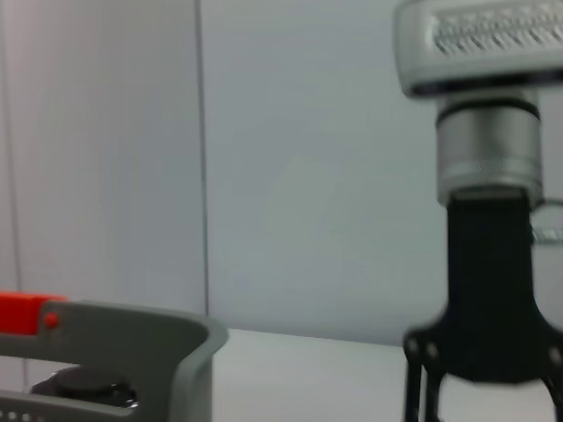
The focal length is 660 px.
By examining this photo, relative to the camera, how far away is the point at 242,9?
879 mm

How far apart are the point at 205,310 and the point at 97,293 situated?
0.889ft

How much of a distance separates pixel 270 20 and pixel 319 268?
334 millimetres

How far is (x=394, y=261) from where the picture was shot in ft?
2.82

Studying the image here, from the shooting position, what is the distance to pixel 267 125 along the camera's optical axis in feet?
2.92

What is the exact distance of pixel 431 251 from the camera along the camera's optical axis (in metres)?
0.84

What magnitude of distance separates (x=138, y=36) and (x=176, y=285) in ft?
1.02

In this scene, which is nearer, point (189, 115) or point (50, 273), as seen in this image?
point (50, 273)

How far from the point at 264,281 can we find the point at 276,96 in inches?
9.97

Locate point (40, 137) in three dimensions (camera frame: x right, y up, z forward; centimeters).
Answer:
(-21.6, 6.6, 60.7)

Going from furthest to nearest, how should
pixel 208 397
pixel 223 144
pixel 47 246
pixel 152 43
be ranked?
pixel 223 144 → pixel 152 43 → pixel 47 246 → pixel 208 397

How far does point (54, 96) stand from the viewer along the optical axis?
624mm

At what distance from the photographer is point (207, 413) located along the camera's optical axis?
1.030ft

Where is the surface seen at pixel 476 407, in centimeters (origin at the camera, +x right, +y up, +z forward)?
(19.4, -19.6, 66.3)

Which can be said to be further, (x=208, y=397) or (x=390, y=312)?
(x=390, y=312)

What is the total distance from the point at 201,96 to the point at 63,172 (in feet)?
1.02

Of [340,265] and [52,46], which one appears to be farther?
[340,265]

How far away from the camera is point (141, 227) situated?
0.78 metres

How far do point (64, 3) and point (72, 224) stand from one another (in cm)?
20.9

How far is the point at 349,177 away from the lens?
86.5cm

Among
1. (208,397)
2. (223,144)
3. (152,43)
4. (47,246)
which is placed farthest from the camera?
(223,144)

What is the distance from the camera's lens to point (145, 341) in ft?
1.23

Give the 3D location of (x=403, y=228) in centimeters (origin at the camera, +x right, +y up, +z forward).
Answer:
(15.6, -2.3, 85.1)
